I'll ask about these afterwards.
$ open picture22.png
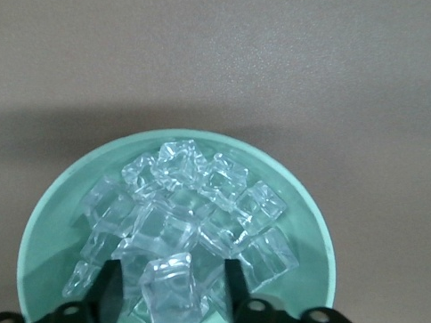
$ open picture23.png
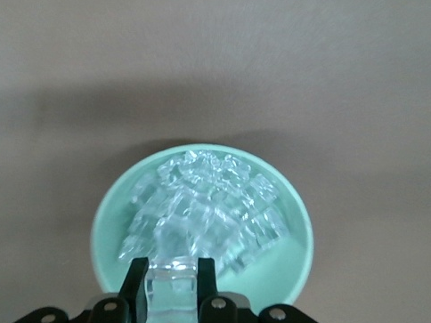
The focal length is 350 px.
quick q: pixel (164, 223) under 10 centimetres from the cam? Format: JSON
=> {"value": false}
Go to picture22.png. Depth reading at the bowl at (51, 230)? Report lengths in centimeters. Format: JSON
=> {"value_cm": 15.2}
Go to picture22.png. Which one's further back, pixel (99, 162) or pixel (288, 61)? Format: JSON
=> {"value": "pixel (288, 61)"}
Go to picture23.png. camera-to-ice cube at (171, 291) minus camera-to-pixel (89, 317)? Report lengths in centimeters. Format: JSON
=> {"value_cm": 3.1}
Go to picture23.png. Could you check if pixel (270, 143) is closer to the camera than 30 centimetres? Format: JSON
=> {"value": true}
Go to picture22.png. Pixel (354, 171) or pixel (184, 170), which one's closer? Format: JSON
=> {"value": "pixel (184, 170)"}
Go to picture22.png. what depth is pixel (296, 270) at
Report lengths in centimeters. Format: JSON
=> {"value_cm": 16.2}
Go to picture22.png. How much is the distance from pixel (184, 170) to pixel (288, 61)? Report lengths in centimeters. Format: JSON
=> {"value_cm": 8.1}
